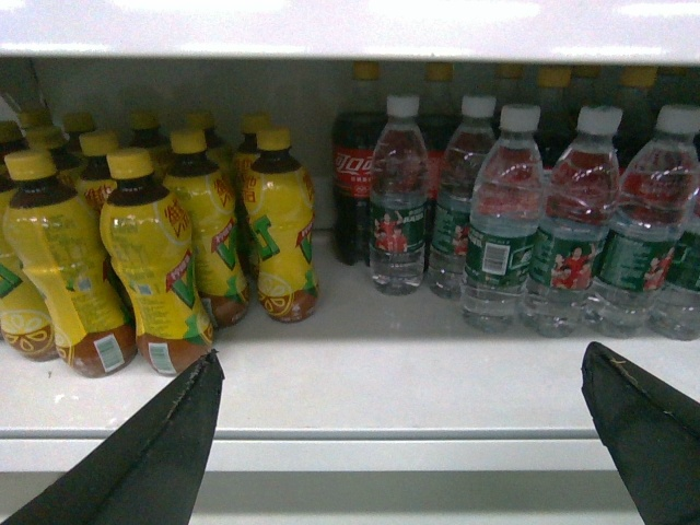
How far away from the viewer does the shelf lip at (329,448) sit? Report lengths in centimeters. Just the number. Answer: 35.6
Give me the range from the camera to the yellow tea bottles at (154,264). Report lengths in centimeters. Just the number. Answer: 34.1
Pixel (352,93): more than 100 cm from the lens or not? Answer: no
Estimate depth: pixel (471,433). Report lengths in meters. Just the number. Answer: 0.360
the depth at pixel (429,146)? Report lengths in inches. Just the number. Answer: 18.3
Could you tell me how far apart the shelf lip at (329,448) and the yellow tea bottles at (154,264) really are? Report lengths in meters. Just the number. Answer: 0.204
